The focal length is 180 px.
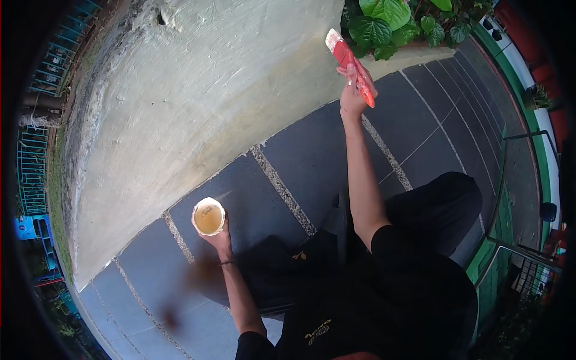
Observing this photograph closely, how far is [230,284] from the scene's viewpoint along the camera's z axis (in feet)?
1.345

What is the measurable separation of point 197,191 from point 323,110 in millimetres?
563

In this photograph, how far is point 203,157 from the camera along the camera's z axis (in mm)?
473

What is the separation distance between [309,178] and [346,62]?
418 mm

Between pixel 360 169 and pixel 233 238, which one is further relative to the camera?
pixel 233 238

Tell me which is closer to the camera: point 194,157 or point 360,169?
point 360,169

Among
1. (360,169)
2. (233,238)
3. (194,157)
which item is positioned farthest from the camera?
(233,238)

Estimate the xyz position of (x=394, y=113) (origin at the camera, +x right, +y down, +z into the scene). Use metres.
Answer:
(0.448, -0.297, 0.695)

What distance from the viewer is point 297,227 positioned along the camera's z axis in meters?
0.614

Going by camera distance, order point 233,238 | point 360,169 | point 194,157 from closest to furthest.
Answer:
point 360,169
point 194,157
point 233,238

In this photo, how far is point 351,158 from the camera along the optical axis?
15.36 inches

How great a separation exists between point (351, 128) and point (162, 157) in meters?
0.415

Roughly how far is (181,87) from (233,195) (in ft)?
1.412

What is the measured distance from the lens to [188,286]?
20.55 inches

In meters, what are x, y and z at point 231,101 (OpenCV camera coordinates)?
(-0.133, -0.169, 0.350)

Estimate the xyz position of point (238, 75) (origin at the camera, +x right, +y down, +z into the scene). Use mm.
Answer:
(-104, -195, 290)

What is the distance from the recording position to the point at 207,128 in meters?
0.379

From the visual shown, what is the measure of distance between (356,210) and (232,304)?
40.1 centimetres

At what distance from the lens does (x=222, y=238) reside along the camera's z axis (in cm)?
42.7

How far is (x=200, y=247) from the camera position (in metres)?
0.574

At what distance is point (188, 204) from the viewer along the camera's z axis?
0.587 m

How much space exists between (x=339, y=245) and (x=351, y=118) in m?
0.373
